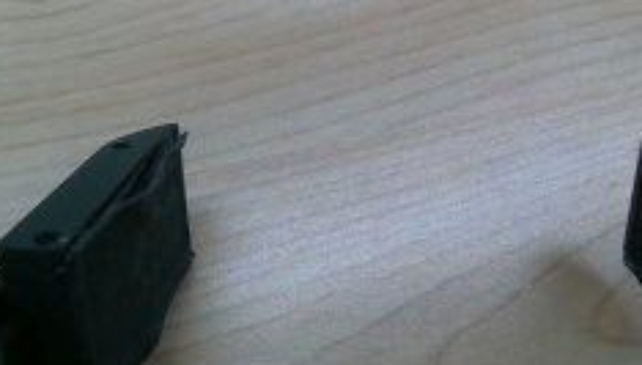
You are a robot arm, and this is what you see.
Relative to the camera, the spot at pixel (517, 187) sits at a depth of 0.11 metres.
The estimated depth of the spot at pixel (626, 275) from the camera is 0.11 metres.
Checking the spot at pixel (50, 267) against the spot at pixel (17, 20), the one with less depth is the spot at pixel (50, 267).
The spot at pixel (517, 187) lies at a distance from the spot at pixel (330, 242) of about 0.04 metres.
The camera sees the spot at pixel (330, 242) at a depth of 0.11 metres.
